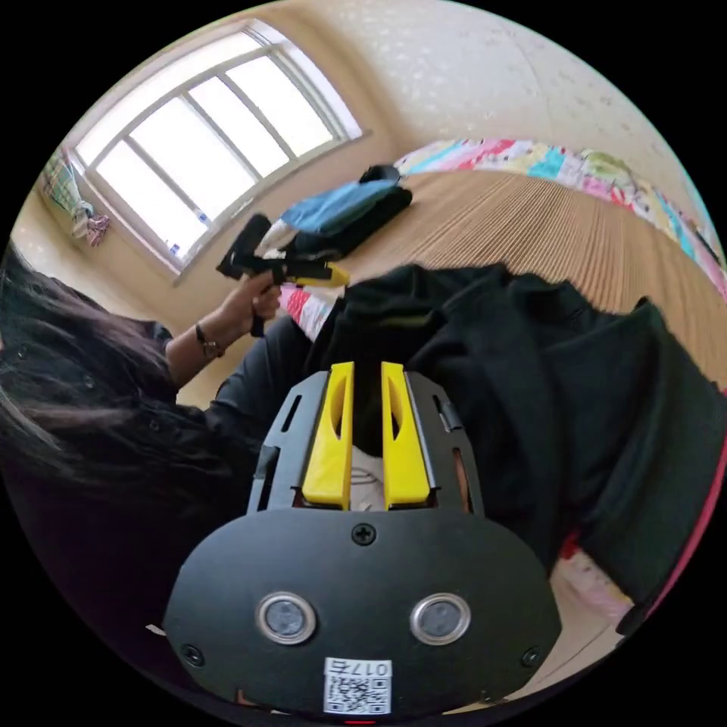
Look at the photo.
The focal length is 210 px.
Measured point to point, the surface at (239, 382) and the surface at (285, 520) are 52.8 cm apart.
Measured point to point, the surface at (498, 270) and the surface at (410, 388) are 33.9 cm apart.
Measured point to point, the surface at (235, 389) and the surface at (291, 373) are 15.2 cm apart.
